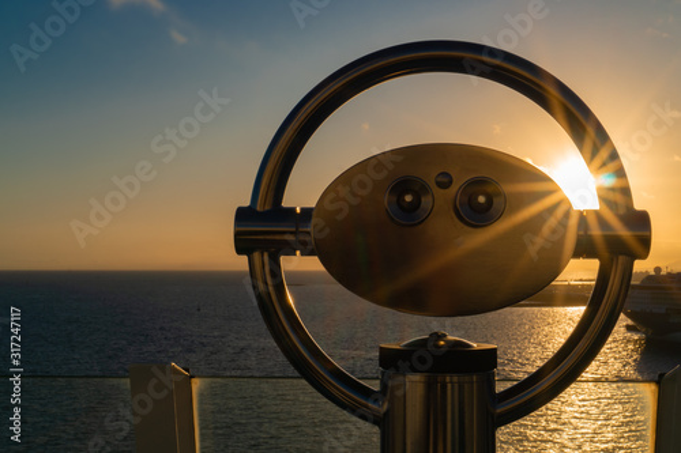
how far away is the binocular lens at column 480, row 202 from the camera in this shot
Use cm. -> 95.0 cm
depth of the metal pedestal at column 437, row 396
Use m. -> 0.957 m
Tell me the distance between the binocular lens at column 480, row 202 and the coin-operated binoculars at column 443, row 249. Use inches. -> 2.2 in
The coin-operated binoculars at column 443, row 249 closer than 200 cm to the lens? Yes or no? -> Yes
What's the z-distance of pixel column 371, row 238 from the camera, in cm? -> 95.5 cm
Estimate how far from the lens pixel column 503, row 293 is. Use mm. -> 974 mm
